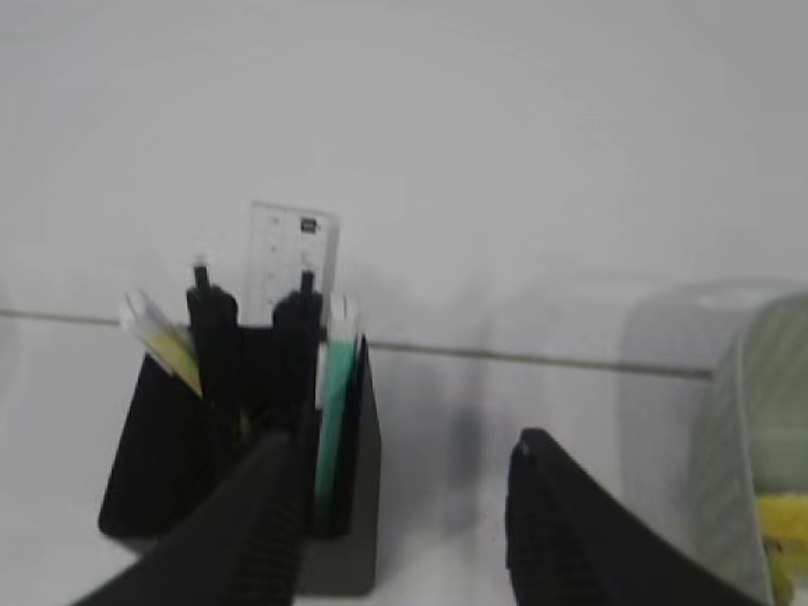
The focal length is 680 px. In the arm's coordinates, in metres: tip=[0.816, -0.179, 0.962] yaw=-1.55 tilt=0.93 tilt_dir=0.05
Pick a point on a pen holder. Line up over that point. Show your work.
Pen holder: at (162, 472)
Spot straight below the gripper: (413, 585)
Gap right in the image ≈ -0.082 m
Gap up in the image ≈ 0.028 m
Image right, in the arm's axes = (cos(yaw), sin(yaw)) = (cos(-1.55), sin(-1.55)) = (0.021, -1.000)
Image up, in the arm's axes = (-sin(yaw), cos(yaw)) = (1.000, 0.021)
Move = gap right × image right + gap up × image up = -0.082 × (0.021, -1.000) + 0.028 × (1.000, 0.021) = (0.026, 0.083) m
New position = tip + move = (0.816, -0.179) + (0.026, 0.083) = (0.842, -0.096) m
Distance to move = √(0.026² + 0.083²) = 0.087 m
Lined up before moving (within 0.02 m)? 0.087 ≥ 0.02, so no
